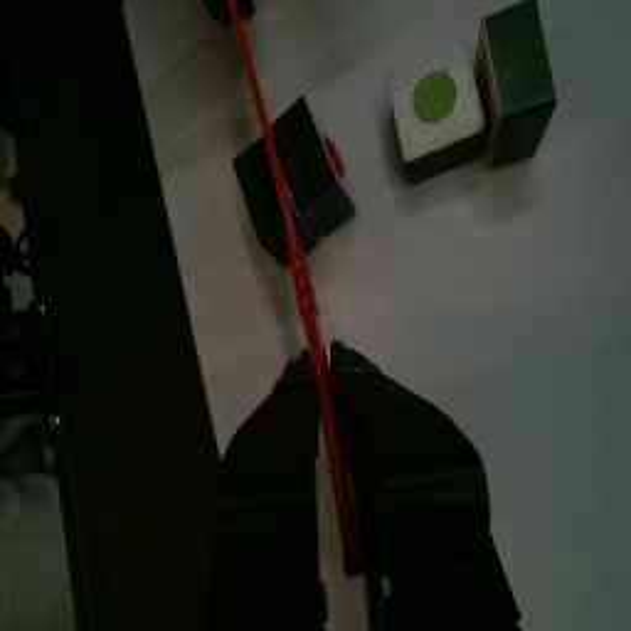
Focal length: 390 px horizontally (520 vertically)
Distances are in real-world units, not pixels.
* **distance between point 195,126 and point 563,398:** 0.222 metres
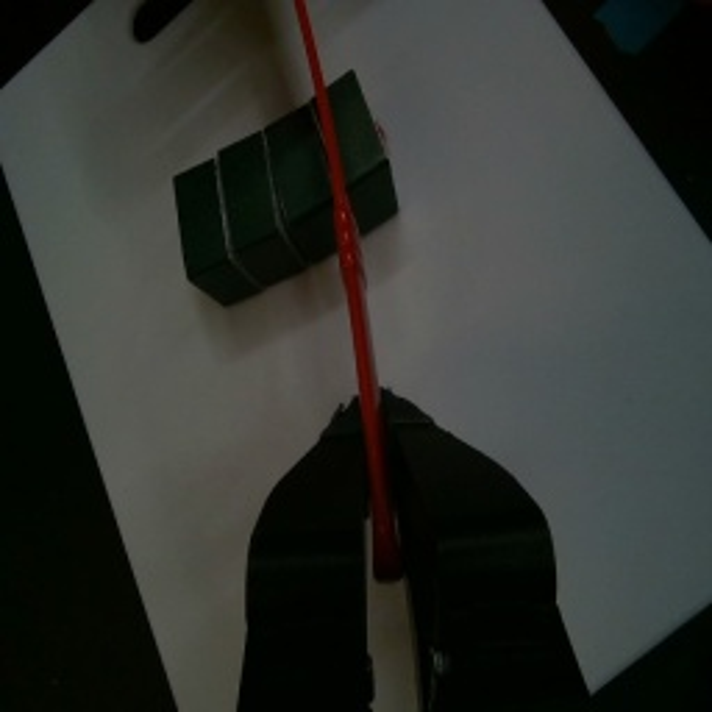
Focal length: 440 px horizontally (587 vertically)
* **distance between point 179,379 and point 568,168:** 0.197 metres
